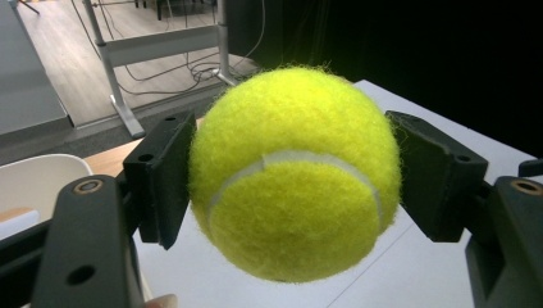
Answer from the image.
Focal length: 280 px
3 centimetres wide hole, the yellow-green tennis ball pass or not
no
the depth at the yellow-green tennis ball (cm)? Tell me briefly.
About 7.3 centimetres from the camera.
